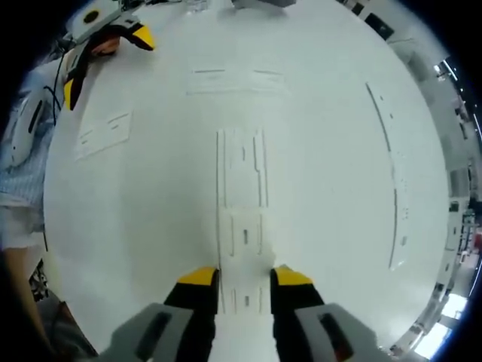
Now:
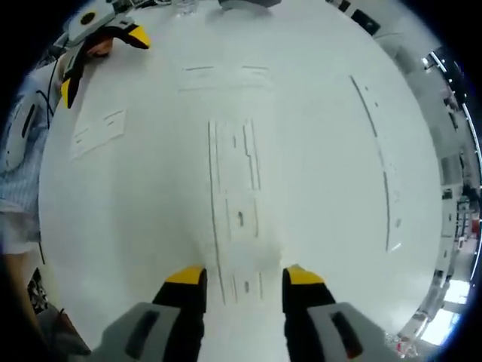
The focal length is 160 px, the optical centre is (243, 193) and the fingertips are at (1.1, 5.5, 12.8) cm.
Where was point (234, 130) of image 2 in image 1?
[244, 140]
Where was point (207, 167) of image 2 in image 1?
[214, 179]
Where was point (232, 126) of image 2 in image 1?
[241, 133]
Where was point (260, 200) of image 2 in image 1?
[266, 217]
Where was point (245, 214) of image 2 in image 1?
[250, 232]
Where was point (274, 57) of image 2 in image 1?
[288, 60]
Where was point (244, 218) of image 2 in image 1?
[249, 236]
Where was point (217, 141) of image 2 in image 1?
[225, 151]
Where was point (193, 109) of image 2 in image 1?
[201, 115]
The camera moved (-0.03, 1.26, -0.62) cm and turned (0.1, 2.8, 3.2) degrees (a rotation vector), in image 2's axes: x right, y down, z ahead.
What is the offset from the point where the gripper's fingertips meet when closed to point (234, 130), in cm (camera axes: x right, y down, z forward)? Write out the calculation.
Match in image 1: (244, 140)
Lens distortion: too large to triangulate
Estimated depth ~ 13.8 cm
Right of the camera ~ -0.8 cm
Down from the camera ~ -5.7 cm
From the fingertips = (right, down, depth) - fingertips = (-0.8, -5.7, 13.8) - (1.1, 5.5, 12.8) = (-1.9, -11.2, 1.0) cm
Between the fingers? no
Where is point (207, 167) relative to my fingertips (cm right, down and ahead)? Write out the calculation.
Match in image 1: (214, 179)
Lens distortion: small
Corrected for the turn = (214, 179) rotated by (-0.1, -2.8, -3.2) degrees = (205, 181)
Shift in y = 181 - 167 = 14 px
Pixels from centre = 181 - 193 = -12 px
Depth = (focal length * move down - pixels from centre * move ahead) / shift = (160 * 1.26 - (-12) * (-0.62)) / 14 = (201.6 - 7.44) / 14 = 194.16 / 14 = 13.9 cm
Right of the camera = (x - centre x) * depth / focal length = (207 - 243) * 13.9 / 160 = -3.1 cm
Down from the camera = (y - centre y) * depth / focal length = (167 - 193) * 13.9 / 160 = -2.3 cm
From the fingertips = (right, down, depth) - fingertips = (-3.1, -2.3, 13.9) - (1.1, 5.5, 12.8) = (-4.2, -7.8, 1.1) cm
Between the fingers? no
